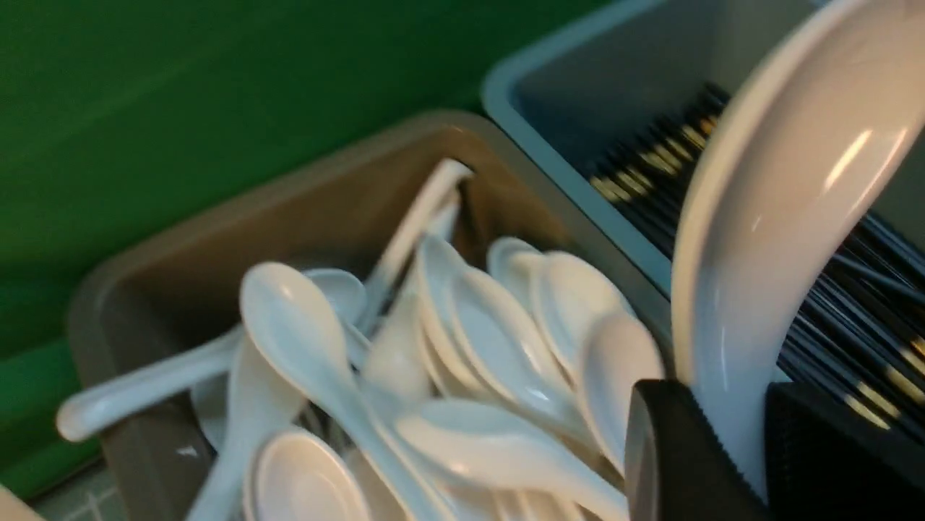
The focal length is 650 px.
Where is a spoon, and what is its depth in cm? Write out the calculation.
Pixel: (477, 438)
Edges: (402, 417), (615, 489)
Size in the image = sqrt((615 - 402)**2 + (489 - 417)**2) = 225 px
Real size ~ 8.2 cm
Depth = focal length * real size / size in the image = 650 * 8.2 / 225 = 23.7 cm
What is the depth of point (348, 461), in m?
0.246
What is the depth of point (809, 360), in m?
0.337
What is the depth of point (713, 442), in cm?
9.5
